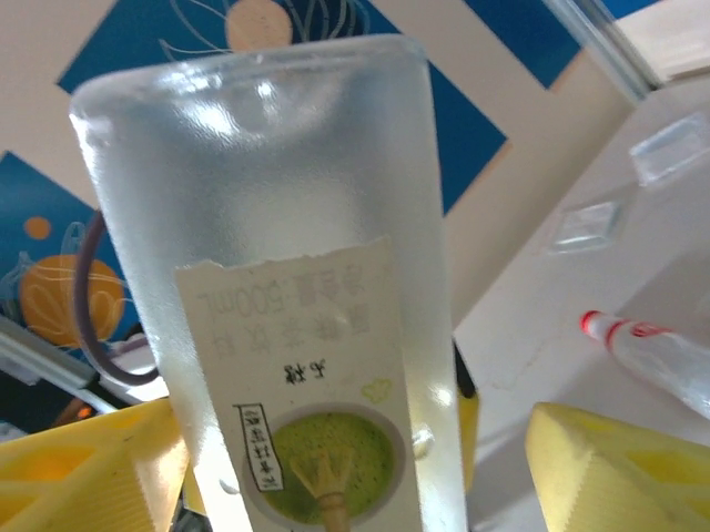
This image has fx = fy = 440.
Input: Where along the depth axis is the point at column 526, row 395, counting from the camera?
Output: 55.2 centimeters.
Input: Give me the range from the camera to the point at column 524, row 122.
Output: 77.9 centimeters.
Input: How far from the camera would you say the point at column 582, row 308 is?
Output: 56.6 centimeters.
